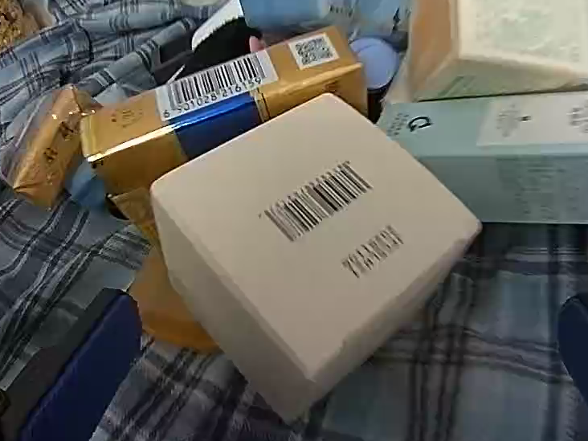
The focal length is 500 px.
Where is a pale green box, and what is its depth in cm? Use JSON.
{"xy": [517, 152], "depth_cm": 12.3}
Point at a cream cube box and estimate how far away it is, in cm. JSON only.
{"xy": [308, 241], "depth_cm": 10.5}
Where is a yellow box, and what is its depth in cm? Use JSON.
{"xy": [502, 10], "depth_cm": 12.2}
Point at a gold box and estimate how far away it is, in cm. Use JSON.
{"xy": [218, 112], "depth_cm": 13.5}
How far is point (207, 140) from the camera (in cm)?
13.9
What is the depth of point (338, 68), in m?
0.142
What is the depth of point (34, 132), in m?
0.194
